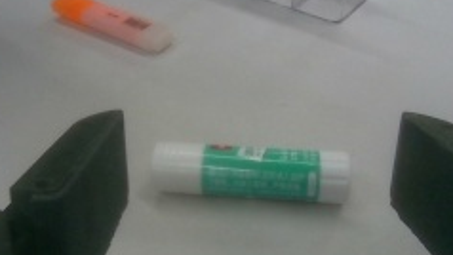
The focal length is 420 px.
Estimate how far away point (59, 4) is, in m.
0.356
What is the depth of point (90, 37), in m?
0.338
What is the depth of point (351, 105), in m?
0.263
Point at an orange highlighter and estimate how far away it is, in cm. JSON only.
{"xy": [80, 8], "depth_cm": 34.6}
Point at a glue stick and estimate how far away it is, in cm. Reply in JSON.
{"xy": [305, 176], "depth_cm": 19.5}
